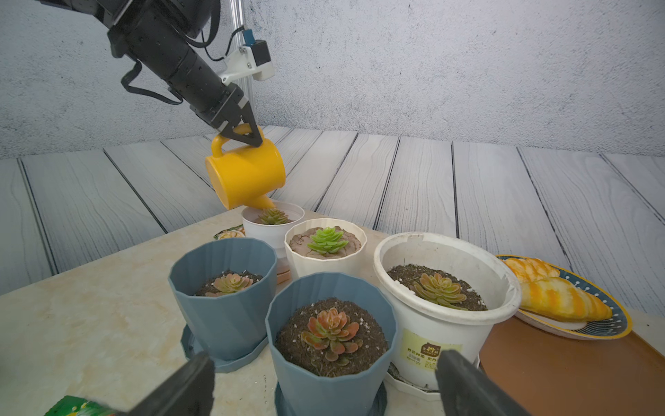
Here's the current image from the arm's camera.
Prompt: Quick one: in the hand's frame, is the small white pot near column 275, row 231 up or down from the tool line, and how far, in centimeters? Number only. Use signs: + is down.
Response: 12.3

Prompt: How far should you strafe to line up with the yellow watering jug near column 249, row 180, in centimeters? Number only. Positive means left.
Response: 14.1

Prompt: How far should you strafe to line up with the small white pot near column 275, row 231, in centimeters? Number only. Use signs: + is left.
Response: 10.3

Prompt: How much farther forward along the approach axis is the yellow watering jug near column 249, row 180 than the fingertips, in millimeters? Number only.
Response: 331

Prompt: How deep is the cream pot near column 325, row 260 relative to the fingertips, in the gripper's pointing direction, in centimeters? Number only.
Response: 20.6

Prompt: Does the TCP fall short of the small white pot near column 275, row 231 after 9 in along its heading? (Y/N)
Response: Y

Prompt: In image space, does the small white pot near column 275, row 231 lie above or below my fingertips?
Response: above

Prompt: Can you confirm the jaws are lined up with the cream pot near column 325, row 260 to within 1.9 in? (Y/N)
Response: N

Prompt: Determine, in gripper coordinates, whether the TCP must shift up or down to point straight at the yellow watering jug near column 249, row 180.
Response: down

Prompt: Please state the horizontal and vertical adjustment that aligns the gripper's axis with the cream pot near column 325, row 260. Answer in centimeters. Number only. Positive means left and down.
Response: [0.5, 10.2]

